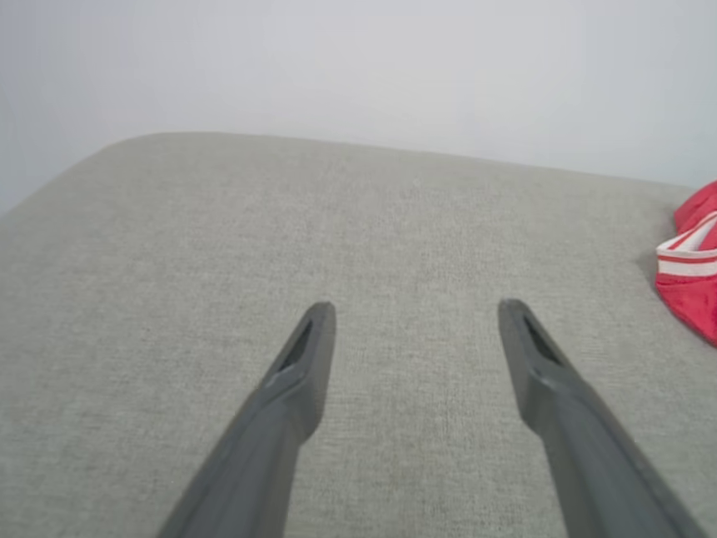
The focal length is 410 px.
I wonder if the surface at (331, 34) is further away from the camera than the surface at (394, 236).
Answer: yes
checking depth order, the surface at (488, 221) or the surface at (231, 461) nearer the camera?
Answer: surface at (231, 461)
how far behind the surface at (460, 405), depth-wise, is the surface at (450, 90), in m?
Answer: 0.328
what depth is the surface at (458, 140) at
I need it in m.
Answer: 0.569
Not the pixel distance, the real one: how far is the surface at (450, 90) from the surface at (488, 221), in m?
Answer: 0.292
